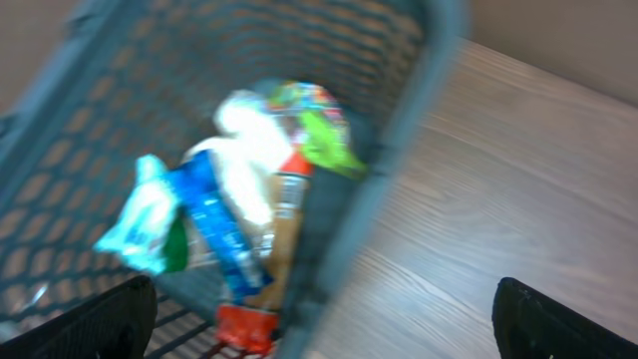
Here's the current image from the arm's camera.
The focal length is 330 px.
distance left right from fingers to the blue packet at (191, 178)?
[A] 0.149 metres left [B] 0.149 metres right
A

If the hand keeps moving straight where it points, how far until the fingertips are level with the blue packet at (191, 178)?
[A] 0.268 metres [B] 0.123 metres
A

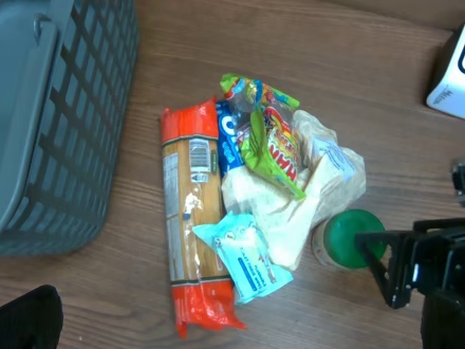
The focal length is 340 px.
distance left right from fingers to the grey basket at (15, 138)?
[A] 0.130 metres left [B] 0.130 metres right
A

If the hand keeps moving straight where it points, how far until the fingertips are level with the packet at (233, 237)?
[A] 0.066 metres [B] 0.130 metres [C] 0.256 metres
C

